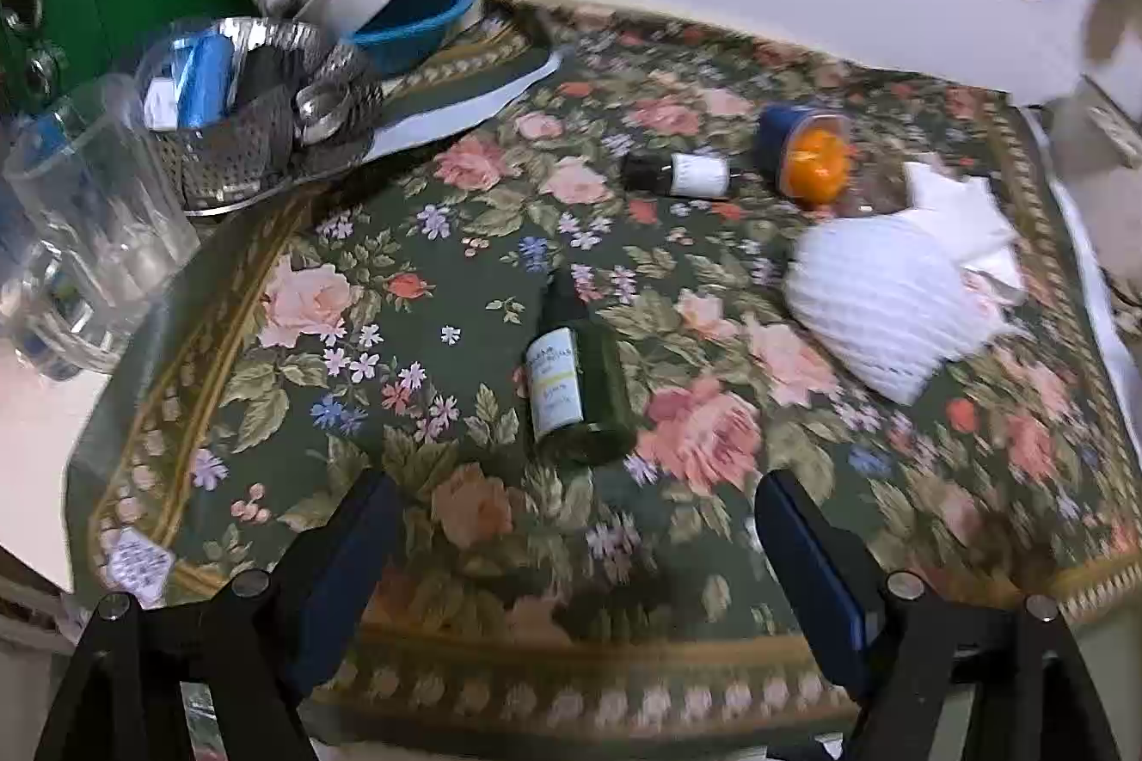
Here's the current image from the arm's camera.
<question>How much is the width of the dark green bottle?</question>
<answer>40 mm</answer>
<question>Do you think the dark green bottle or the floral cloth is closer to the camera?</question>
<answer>the dark green bottle</answer>
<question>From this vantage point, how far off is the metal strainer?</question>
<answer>221 mm</answer>
